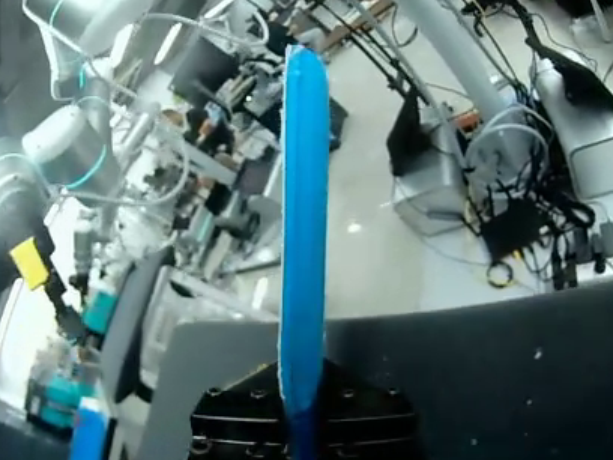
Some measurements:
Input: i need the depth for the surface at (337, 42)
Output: 976 mm or so.
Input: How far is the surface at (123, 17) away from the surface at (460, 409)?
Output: About 572 mm.
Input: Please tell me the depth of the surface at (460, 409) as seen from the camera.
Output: It's about 158 mm away.
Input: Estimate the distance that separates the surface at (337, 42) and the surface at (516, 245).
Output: Just about 876 mm.
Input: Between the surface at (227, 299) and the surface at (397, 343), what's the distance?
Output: Approximately 1293 mm.
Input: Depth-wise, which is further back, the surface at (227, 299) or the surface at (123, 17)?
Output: Farther: the surface at (227, 299)
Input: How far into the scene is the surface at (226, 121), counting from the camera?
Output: 2057 mm or so.
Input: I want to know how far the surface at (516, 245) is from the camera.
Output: 770 mm from the camera.
